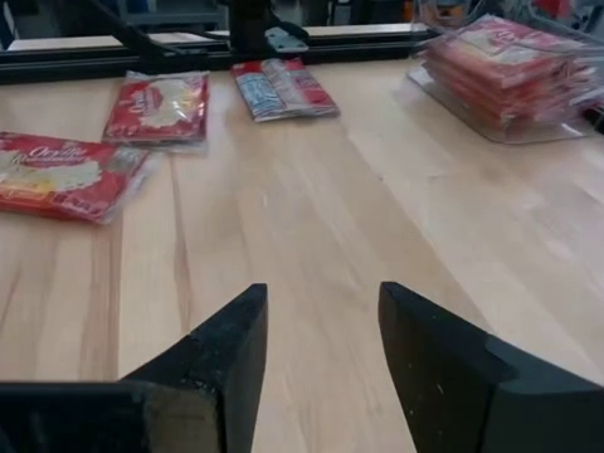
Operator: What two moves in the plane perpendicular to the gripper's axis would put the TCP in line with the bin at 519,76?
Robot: Go 22.7 centimeters right and 5.6 centimeters up.
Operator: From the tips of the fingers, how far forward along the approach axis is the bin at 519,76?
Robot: Approximately 34.5 centimeters.
